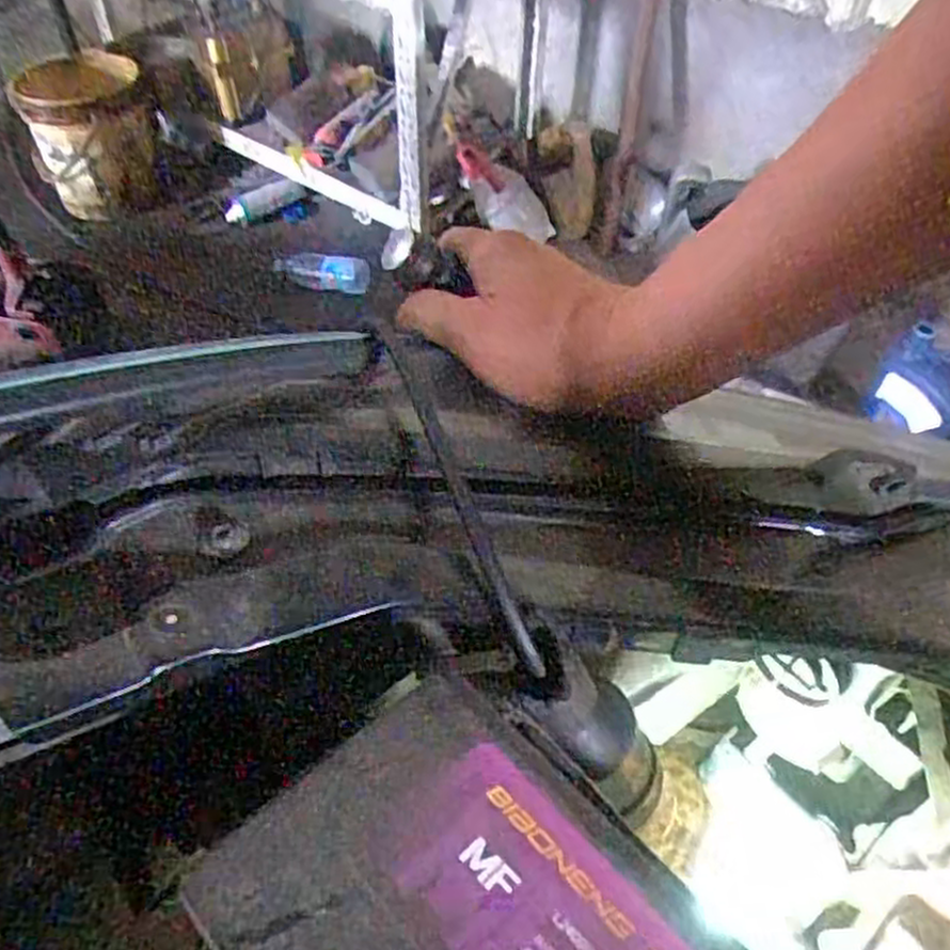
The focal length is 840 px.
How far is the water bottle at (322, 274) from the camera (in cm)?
166.8
